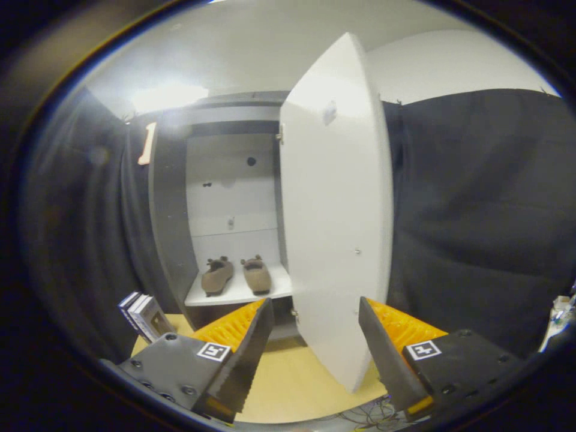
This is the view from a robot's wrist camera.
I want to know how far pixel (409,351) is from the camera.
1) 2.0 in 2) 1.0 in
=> 1)
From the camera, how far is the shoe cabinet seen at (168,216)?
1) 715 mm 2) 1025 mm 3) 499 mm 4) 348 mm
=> 3)
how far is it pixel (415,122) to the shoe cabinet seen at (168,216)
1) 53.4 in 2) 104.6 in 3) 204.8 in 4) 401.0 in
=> 1)
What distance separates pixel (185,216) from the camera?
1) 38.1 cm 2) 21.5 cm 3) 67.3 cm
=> 3)
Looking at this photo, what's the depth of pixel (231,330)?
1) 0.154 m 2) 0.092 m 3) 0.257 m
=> 2)
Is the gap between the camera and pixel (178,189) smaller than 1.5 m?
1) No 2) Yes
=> 2)
